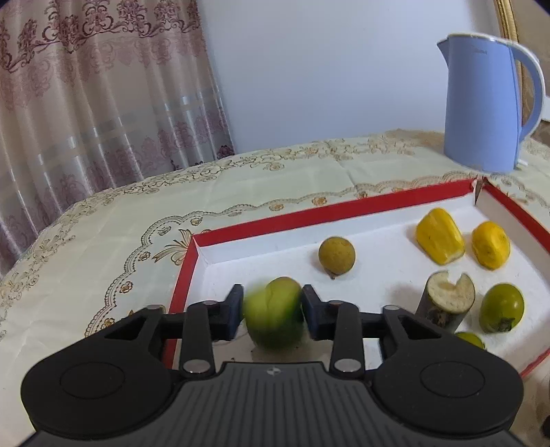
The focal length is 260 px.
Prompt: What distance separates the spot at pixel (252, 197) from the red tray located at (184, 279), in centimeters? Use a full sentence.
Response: The distance of the spot at pixel (252, 197) from the red tray located at (184, 279) is about 18.2cm.

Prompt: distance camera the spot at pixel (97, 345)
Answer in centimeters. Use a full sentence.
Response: The camera is separated from the spot at pixel (97, 345) by 6.1cm.

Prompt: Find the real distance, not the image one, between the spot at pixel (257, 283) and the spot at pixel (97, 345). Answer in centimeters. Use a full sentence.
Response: From the spot at pixel (257, 283) to the spot at pixel (97, 345) it is 15.2cm.

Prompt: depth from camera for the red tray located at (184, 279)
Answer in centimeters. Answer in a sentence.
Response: The distance from the camera to the red tray located at (184, 279) comes out to 19.0cm.

